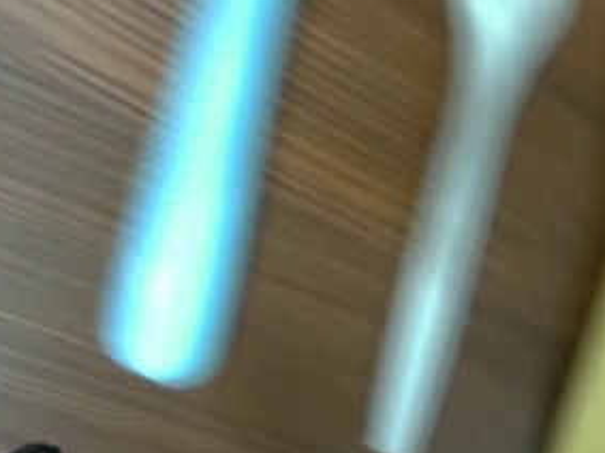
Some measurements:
**depth from camera for the point at x=293, y=274
a) 29.5 cm b) 16.8 cm**
b

**Let me know the depth of the point at x=75, y=300.
a) 4.4 cm b) 16.9 cm c) 8.7 cm**
b

**Say the depth of the point at x=402, y=129.
a) 10.6 cm b) 7.0 cm c) 15.9 cm**
c

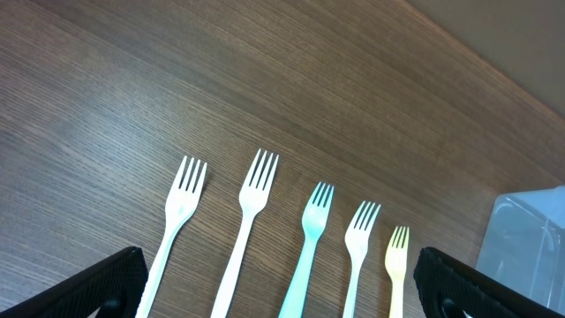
**depth from camera for the point at x=434, y=113
a) 64.0 cm b) 36.0 cm**
b

**Let me know the depth of the point at x=38, y=252.
a) 38.3 cm b) 22.7 cm c) 13.4 cm d) 64.6 cm**
b

**Say the depth of the point at x=465, y=71.
a) 80.5 cm b) 38.8 cm**
b

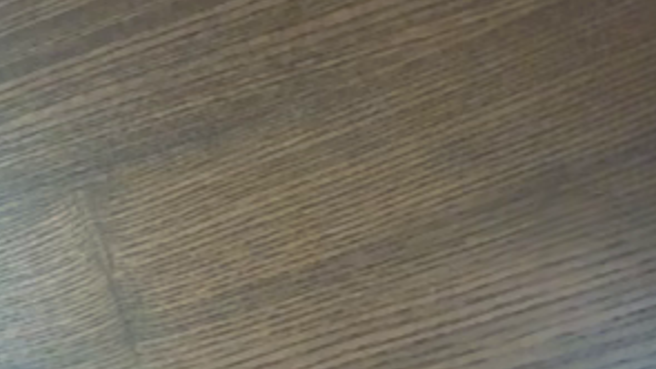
**depth from camera for the point at x=621, y=152
a) 24.7 cm b) 16.2 cm**
a

**Let me know the depth of the point at x=414, y=94.
a) 24.2 cm b) 11.9 cm**
a

**Say the depth of the point at x=239, y=96.
a) 48.5 cm b) 23.8 cm c) 5.7 cm d) 11.7 cm**
b

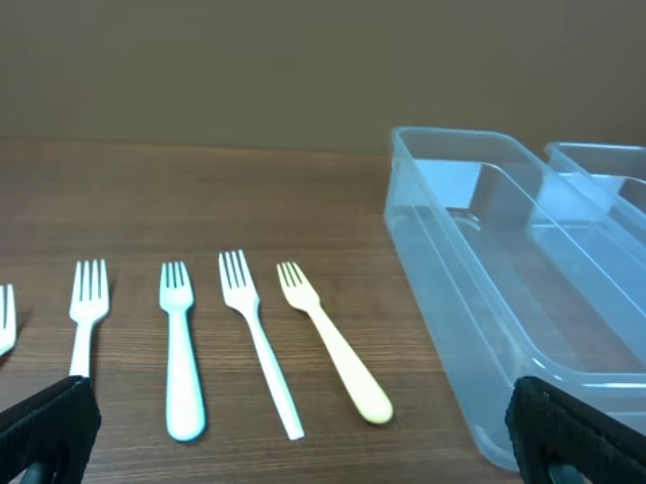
**depth from camera for the point at x=358, y=200
a) 24.0 cm b) 52.1 cm**
b

**Let me know the depth of the point at x=186, y=436.
a) 25.5 cm b) 6.7 cm c) 13.0 cm d) 3.4 cm**
a

**Say the depth of the point at x=428, y=390.
a) 30.7 cm b) 52.4 cm c) 89.4 cm d) 18.0 cm**
a

